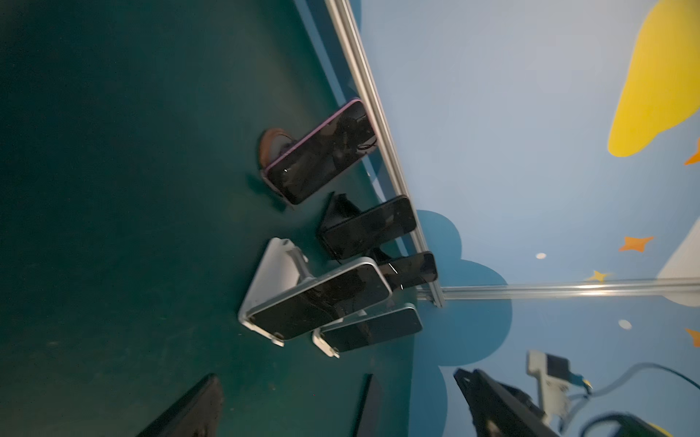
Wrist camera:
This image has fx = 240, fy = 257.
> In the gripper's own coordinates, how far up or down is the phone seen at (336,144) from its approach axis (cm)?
4.3 centimeters up
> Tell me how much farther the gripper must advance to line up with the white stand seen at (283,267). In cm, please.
20.1 centimeters
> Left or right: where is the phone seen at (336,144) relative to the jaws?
left
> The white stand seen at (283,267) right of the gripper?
no
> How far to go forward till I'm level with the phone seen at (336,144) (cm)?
24.8 centimeters
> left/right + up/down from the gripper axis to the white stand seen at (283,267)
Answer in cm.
8.1 centimeters left, 9.3 centimeters down
